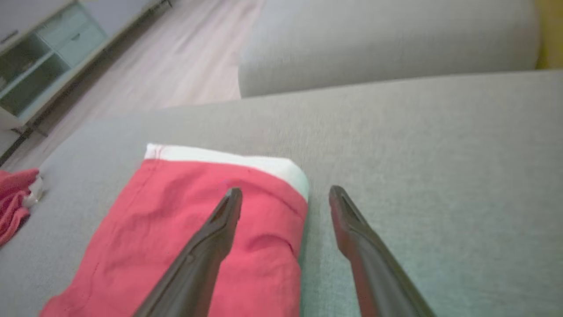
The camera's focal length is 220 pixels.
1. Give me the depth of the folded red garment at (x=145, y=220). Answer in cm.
15.3 centimetres
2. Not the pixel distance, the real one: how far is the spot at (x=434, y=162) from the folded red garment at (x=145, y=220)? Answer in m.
0.224 metres
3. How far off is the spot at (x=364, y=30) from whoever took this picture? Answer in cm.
37.4 centimetres
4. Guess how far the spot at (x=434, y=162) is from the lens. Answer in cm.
17.1 centimetres
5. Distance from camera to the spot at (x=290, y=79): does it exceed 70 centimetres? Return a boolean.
False
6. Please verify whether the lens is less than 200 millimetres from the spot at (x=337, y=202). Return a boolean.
True
